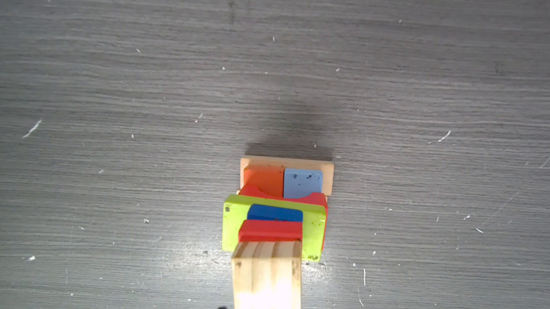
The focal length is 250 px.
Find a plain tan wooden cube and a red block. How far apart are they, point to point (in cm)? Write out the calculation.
Plain tan wooden cube: at (266, 263), depth ≈ 11.2 cm
Red block: at (256, 230), depth ≈ 12.3 cm
Offset in the image plane ≈ 1.3 cm
Depth offset = 12.3 - 11.2 = 1.1 cm
Straight-line distance = √(offset in the image plane² + depth offset²) = √(1.3² + 1.1²) = 1.7 cm
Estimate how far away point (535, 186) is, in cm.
21.5
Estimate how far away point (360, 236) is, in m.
0.230
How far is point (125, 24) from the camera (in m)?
0.192
